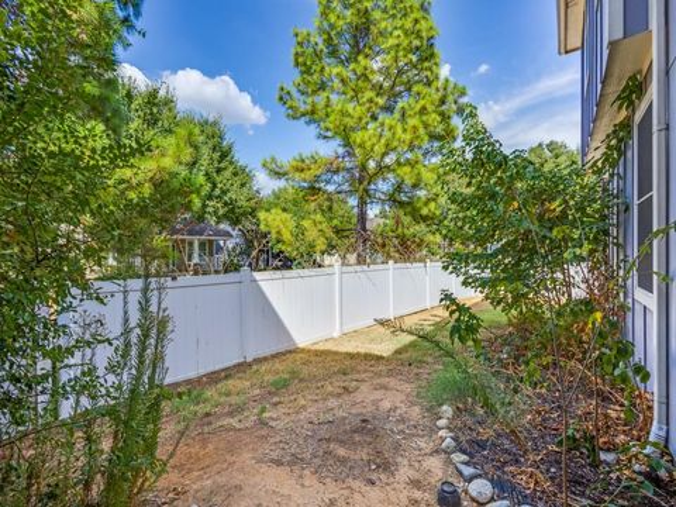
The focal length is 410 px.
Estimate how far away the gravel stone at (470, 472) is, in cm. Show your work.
Edge pixels: (455, 464), (482, 474)
True size ≈ 17.6 cm
Size in the image = sqrt((482 - 455)^2 + (474 - 464)^2) = 29 px
Depth = focal length * true size / size in the image = 410 * 17.6 / 29 = 248.8 cm
